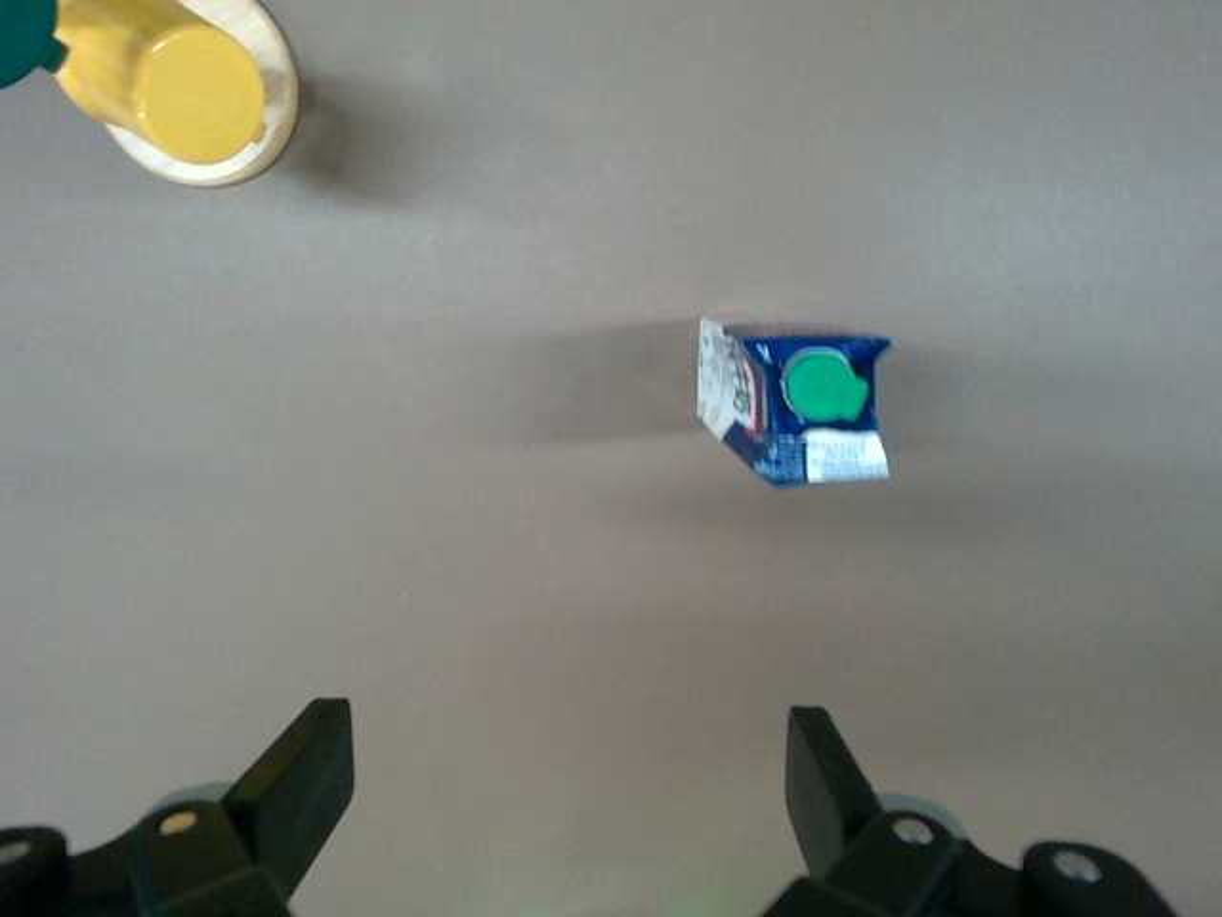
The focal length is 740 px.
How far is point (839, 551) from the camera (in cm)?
57.8
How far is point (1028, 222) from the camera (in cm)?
52.0
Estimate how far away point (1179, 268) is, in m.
0.529
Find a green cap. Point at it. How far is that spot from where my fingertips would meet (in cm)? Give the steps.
Where the fingertips would meet: at (570, 746), depth ≈ 16.4 cm
Green cap: at (825, 392), depth ≈ 34.6 cm
Forward = object depth − fingertip depth = 34.6 − 16.4 = 18.2 cm
Right of the fingertips ≈ 10.8 cm
Down from the fingertips ≈ -9.7 cm
Distance = √(forward² + right² + down²) = √(18.2² + 10.8² + (-9.7)²) = 23.3 cm
